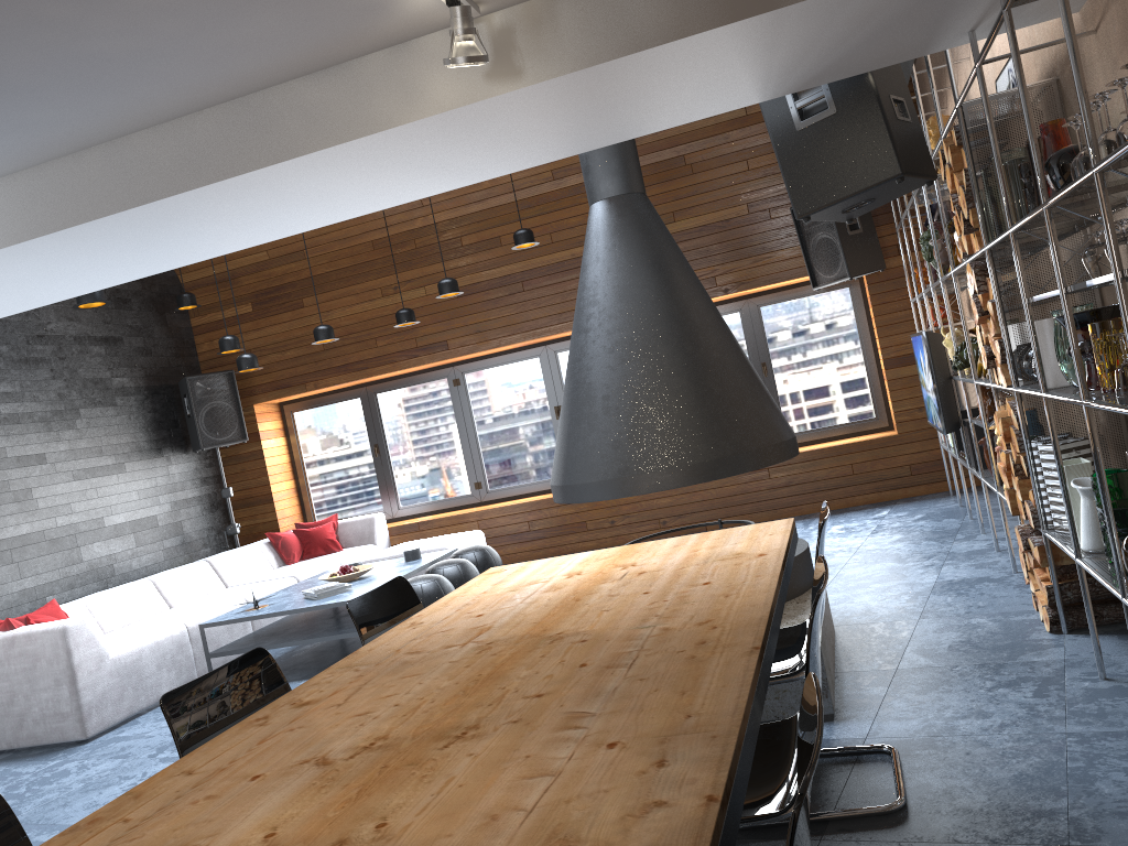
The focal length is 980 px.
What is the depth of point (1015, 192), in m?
3.613
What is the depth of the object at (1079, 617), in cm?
390.6
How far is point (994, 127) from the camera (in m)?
3.902
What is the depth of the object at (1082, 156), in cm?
264.1
